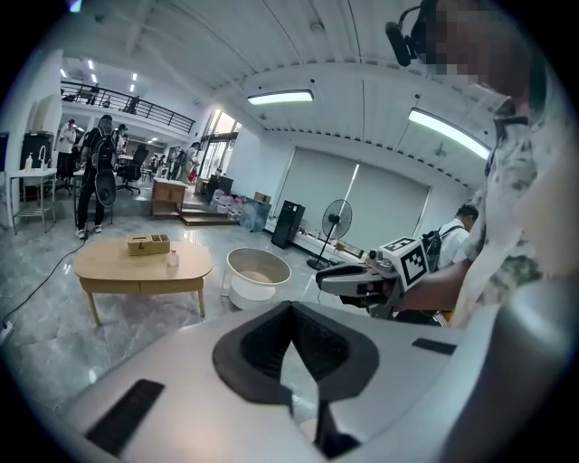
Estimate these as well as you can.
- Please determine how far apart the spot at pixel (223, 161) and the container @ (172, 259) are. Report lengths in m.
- 5.77m
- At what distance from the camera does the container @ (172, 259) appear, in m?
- 0.77m
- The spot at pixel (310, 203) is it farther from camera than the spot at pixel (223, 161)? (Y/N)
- N
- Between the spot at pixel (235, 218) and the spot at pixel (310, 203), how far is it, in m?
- 2.15m
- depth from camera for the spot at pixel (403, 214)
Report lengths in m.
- 2.72m
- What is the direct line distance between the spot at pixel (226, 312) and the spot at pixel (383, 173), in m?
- 4.04m
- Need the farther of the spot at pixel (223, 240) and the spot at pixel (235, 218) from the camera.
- the spot at pixel (235, 218)
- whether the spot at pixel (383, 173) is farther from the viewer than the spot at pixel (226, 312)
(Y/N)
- Y
